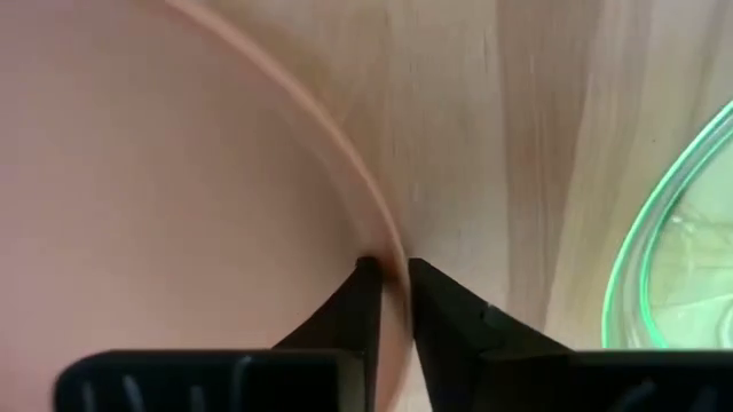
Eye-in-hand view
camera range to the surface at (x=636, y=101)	9 centimetres
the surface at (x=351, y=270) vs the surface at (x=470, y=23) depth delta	3 centimetres
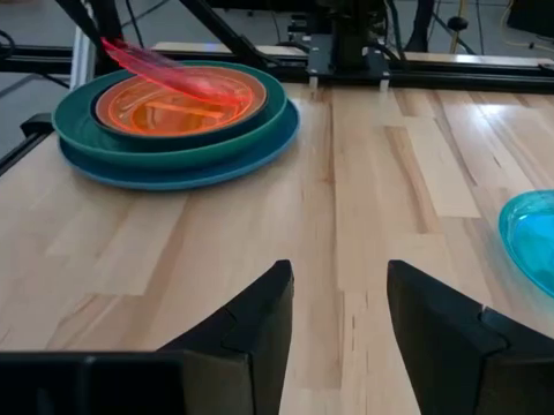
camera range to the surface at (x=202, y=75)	49 centimetres
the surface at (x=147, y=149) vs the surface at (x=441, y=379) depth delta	30 centimetres
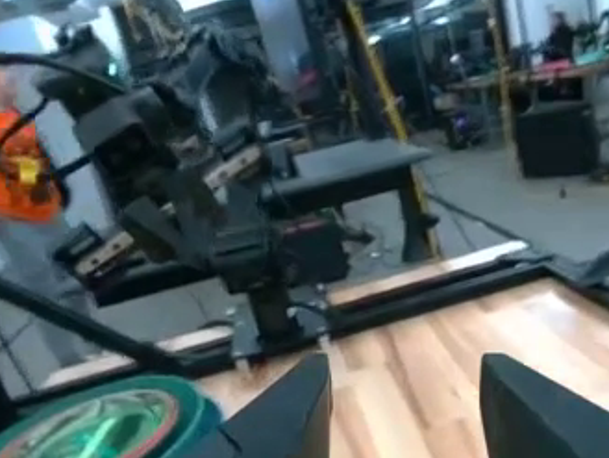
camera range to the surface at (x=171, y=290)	119 centimetres
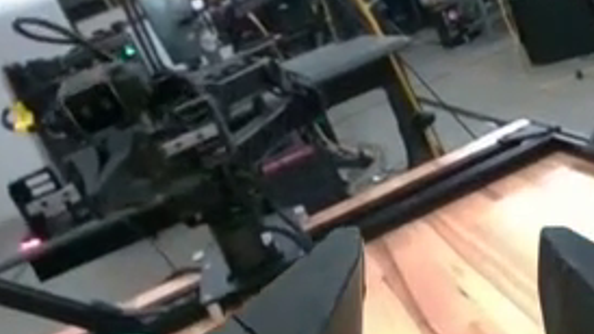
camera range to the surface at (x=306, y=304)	8 centimetres
